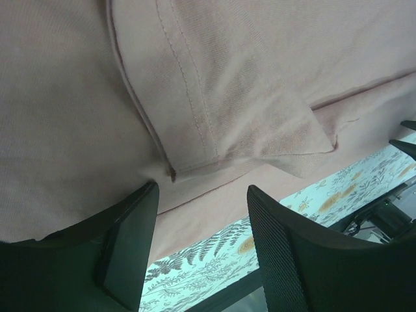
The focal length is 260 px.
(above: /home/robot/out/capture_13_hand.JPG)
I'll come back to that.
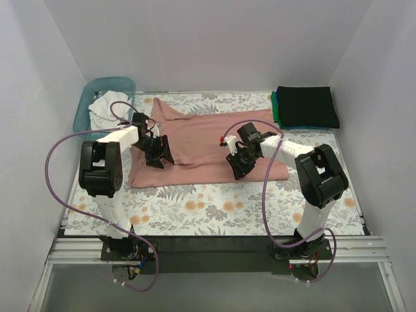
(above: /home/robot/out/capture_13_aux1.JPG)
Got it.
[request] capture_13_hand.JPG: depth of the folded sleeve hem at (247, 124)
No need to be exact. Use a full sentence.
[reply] Looking through the camera, the folded sleeve hem at (247, 124) is about 14 centimetres away.
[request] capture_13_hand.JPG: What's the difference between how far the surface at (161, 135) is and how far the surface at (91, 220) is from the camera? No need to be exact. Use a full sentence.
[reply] The distance from the camera to the surface at (161, 135) exceeds that to the surface at (91, 220) by 4 centimetres.
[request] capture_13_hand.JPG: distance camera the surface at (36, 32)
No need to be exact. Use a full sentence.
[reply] In camera coordinates, the surface at (36, 32) has a depth of 8 centimetres.
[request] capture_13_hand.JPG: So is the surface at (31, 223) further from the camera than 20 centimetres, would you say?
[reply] nope
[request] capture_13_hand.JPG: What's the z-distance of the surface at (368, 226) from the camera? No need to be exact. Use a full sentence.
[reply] The surface at (368, 226) lies at roughly 59 centimetres from the camera.
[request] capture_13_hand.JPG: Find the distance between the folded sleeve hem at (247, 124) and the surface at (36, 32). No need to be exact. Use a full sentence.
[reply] The real-world distance between the folded sleeve hem at (247, 124) and the surface at (36, 32) is approximately 10 centimetres.
